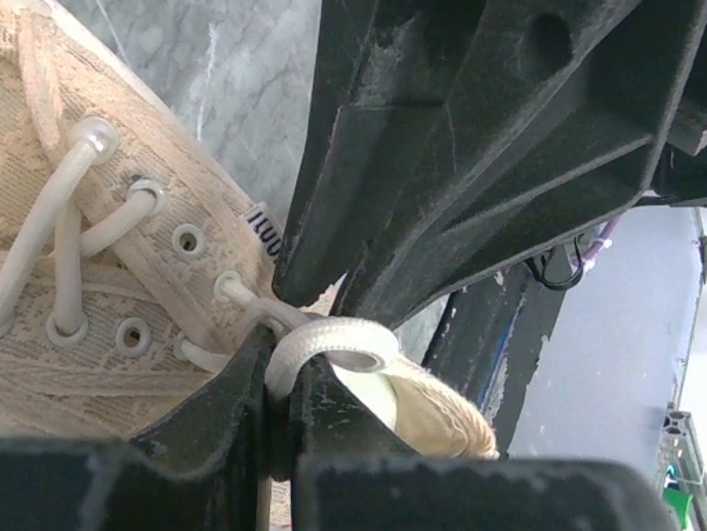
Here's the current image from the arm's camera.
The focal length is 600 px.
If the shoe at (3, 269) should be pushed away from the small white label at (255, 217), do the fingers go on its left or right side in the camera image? Right
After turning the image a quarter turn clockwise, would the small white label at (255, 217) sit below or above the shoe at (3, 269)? Below
